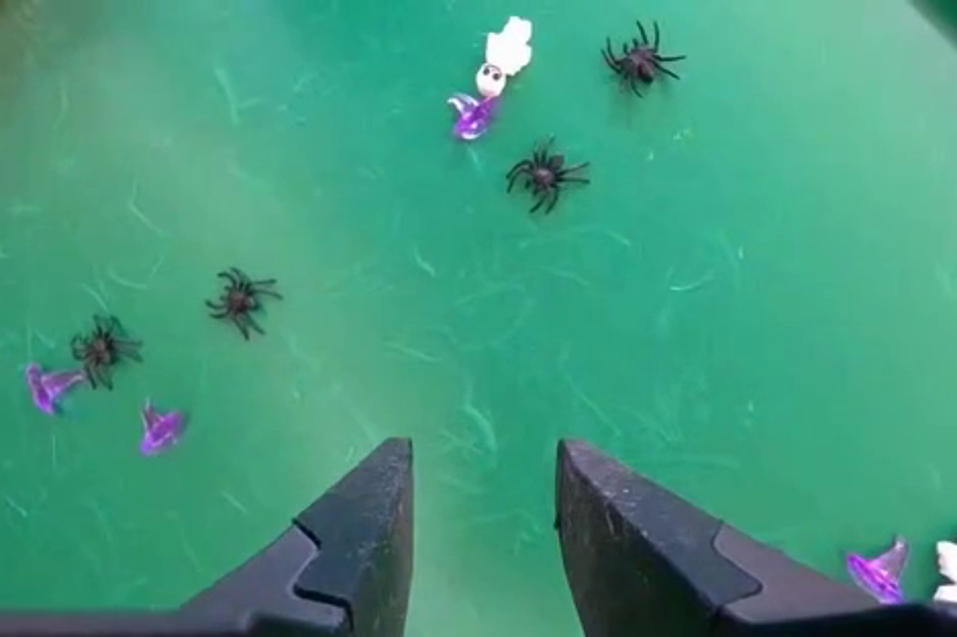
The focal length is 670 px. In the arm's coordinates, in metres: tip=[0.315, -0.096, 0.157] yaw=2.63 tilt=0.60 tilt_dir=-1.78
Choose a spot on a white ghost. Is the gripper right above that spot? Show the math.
White ghost: pixel (511, 41)
Where the gripper would land: (545, 492)
Error right in the image ≈ -0.008 m
Error up in the image ≈ 0.192 m
Image right, in the arm's axes = (cos(yaw), sin(yaw)) = (cos(2.63), sin(2.63)) = (-0.872, 0.490)
Image up, in the arm's axes = (-sin(yaw), cos(yaw)) = (-0.490, -0.872)
Move = error right · image right + error up · image up = -0.008 · (-0.872, 0.490) + 0.192 · (-0.490, -0.872) = (-0.087, -0.171) m
Goal = tip + move = (0.315, -0.096) + (-0.087, -0.171) = (0.228, -0.267) m
Distance to move = √((-0.087)² + (-0.171)²) = 0.192 m
Lined up (within 0.02 m)? 0.192 ≥ 0.02, so no
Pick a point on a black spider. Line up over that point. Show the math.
Black spider: pixel (637, 68)
Where the gripper would land: (545, 492)
Error right in the image ≈ 0.046 m
Error up in the image ≈ 0.177 m
Image right, in the arm's axes = (cos(yaw), sin(yaw)) = (cos(2.63), sin(2.63)) = (-0.872, 0.490)
Image up, in the arm's axes = (-sin(yaw), cos(yaw)) = (-0.490, -0.872)
Move = error right · image right + error up · image up = 0.046 · (-0.872, 0.490) + 0.177 · (-0.490, -0.872) = (-0.127, -0.132) m
Goal = tip + move = (0.315, -0.096) + (-0.127, -0.132) = (0.188, -0.228) m
Distance to move = √((-0.127)² + (-0.132)²) = 0.183 m
Already lined up (within 0.02 m)? 0.183 ≥ 0.02, so no
